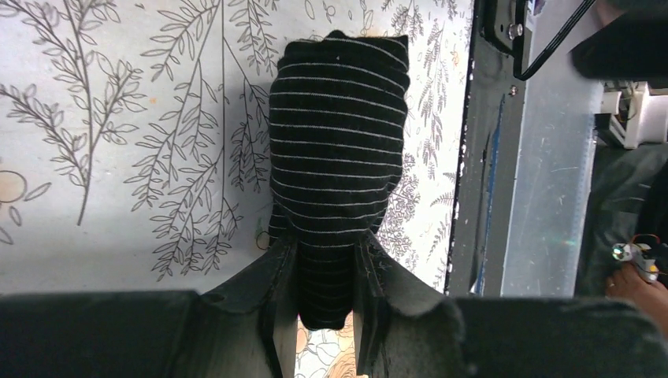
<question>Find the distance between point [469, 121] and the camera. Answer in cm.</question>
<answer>I'd say 27.8 cm.</answer>
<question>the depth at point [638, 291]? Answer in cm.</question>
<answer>It's about 73.5 cm away.</answer>
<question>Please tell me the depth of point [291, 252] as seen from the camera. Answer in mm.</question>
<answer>Somewhere near 107 mm.</answer>
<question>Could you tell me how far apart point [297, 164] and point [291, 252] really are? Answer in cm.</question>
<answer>Estimated: 2.9 cm.</answer>
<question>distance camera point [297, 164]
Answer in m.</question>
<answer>Maybe 0.114 m.</answer>
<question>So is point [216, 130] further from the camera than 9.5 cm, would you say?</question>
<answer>Yes</answer>
